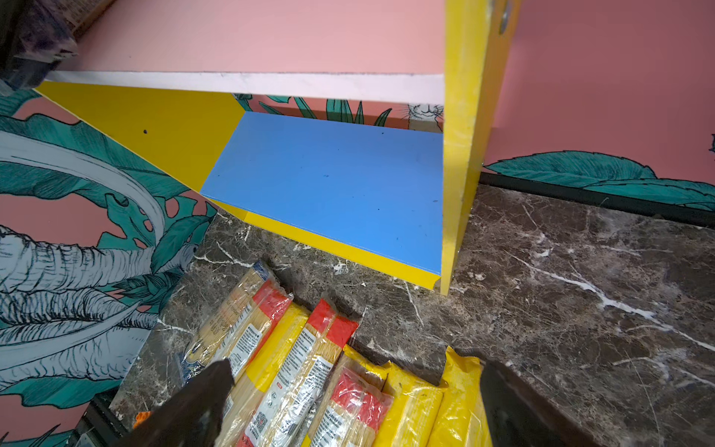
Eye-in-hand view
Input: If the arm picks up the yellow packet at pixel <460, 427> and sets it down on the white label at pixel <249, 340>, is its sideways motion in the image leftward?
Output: yes
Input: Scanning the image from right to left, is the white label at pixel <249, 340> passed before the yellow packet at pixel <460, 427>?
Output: no
